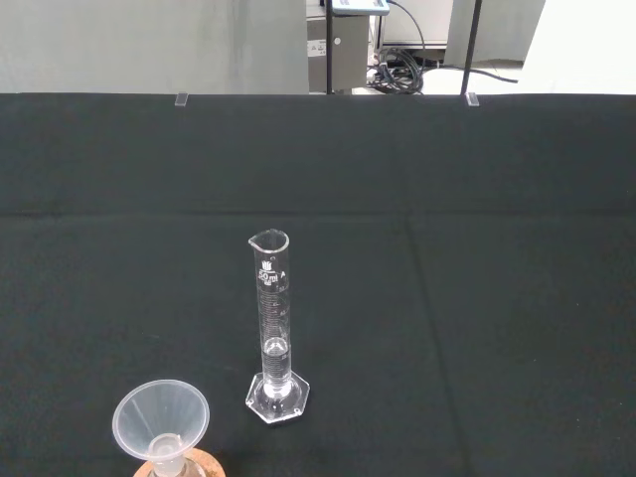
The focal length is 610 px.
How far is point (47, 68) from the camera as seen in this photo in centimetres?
158.6

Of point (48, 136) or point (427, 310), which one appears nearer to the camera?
point (427, 310)

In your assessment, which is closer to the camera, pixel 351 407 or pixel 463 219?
pixel 351 407

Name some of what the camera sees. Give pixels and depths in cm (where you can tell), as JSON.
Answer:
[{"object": "plastic funnel", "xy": [161, 421], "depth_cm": 44.3}, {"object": "tall clear graduated cylinder", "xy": [271, 323]}]

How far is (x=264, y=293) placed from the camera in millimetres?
477

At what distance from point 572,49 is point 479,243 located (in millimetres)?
936

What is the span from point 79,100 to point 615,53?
114.8 cm

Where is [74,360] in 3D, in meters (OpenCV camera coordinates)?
(-0.247, 0.121, 0.613)

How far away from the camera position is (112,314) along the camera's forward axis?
2.167 feet

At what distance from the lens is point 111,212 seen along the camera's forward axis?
2.609 ft

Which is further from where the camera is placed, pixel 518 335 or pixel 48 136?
pixel 48 136

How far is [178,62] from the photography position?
1.75 meters

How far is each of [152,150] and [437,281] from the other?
1.551ft

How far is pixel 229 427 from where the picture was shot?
1.830ft

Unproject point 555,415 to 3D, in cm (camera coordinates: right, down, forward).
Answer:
(22.0, 16.6, 57.5)

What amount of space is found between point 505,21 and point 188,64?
1.30m

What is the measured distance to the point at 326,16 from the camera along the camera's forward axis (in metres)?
1.95

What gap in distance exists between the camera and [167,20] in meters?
1.67
